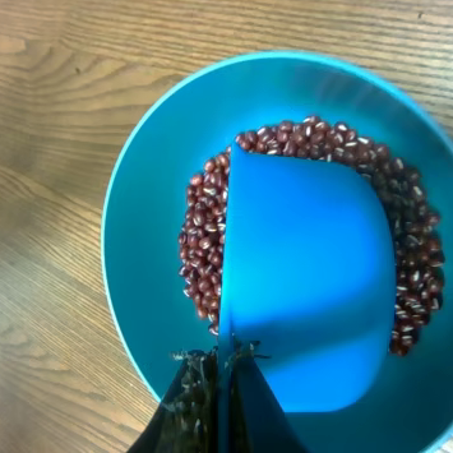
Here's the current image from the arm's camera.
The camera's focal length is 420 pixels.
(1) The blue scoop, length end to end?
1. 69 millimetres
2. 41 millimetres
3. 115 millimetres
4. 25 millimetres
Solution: 1. 69 millimetres
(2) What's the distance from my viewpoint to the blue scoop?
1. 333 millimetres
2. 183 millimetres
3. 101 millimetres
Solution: 3. 101 millimetres
